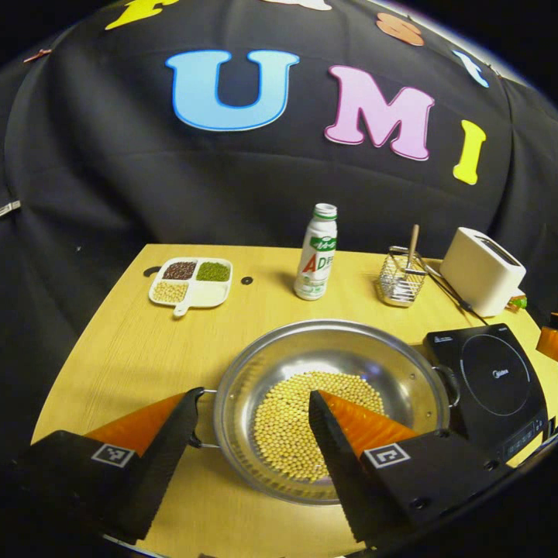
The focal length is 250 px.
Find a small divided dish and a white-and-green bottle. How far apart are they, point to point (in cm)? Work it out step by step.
Small divided dish: at (182, 291), depth ≈ 46.6 cm
White-and-green bottle: at (320, 233), depth ≈ 40.2 cm
Offset in the image plane ≈ 27.5 cm
Depth offset = 46.6 − 40.2 = 6.4 cm
Distance = √(offset in the image plane² + depth offset²) = √(27.5² + 6.4²) = 28.2 cm
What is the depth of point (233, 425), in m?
0.230
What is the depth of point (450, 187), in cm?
58.0
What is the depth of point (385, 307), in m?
0.462
